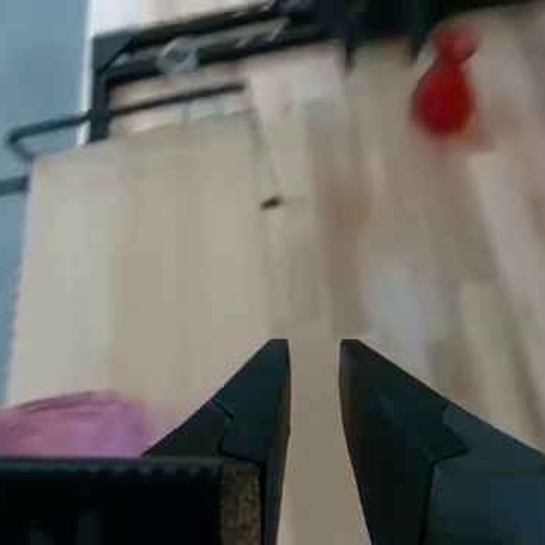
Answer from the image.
Prompt: you're the gripper. is the pink vase at <31, 424> less than 8.8 cm from your fingertips? True or false?
Response: false

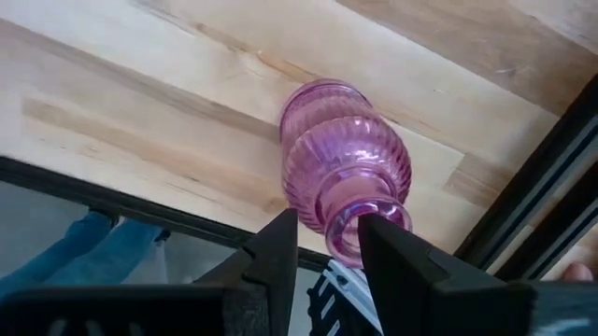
Prompt: you're the gripper. is the pink vase at <346, 168> less than 1 cm from your fingertips? True or false?
Response: false

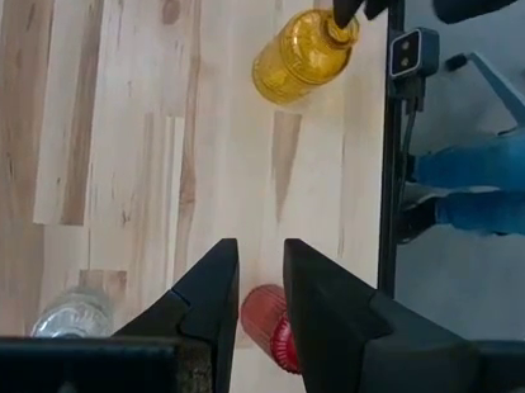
Prompt: you're the gripper. is the yellow vase less than 60 cm from your fingertips? True or false?
Response: true

